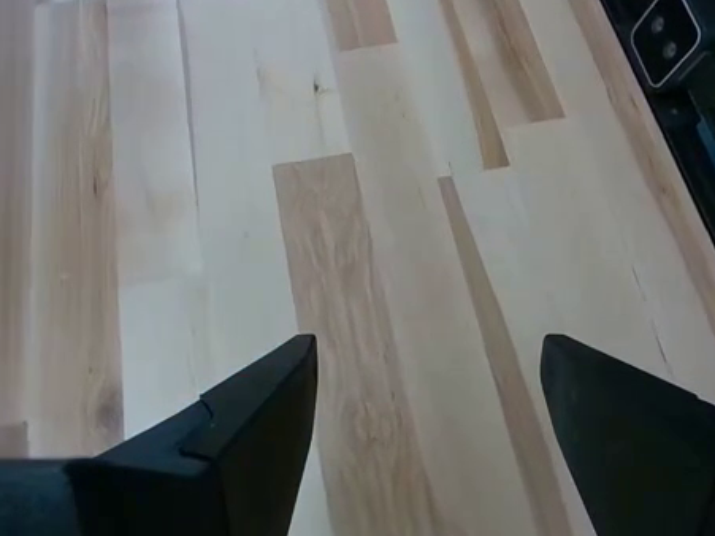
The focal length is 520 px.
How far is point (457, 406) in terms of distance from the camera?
245 mm

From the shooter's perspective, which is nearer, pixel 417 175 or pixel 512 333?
pixel 512 333

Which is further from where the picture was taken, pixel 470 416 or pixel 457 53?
pixel 457 53

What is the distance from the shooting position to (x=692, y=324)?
25.8 cm

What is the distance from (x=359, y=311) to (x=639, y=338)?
0.145 m

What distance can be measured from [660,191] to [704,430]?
0.264m

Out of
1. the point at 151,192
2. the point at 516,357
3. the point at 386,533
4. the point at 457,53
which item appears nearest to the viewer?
the point at 386,533

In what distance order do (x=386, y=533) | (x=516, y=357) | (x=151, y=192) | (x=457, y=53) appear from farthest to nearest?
(x=457, y=53) > (x=151, y=192) > (x=516, y=357) > (x=386, y=533)

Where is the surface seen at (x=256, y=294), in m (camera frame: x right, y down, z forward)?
(-0.052, 0.014, 0.267)

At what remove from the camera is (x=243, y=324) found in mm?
261

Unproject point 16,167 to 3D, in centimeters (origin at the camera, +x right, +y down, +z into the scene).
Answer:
(-19.0, -5.6, 29.4)

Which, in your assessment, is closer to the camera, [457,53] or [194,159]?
[194,159]

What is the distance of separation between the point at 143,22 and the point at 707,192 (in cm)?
35.6

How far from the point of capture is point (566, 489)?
23.1 cm

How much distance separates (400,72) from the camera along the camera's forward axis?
316mm

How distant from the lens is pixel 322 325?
0.855 ft

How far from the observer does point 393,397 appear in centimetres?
24.8

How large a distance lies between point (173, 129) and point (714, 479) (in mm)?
305

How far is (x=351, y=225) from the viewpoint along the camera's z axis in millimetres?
280

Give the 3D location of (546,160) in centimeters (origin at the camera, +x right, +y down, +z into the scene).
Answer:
(10.9, -6.2, 29.3)

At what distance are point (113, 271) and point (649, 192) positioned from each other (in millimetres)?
297

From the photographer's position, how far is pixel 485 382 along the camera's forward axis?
24.9 centimetres

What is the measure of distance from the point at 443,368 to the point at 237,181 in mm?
151
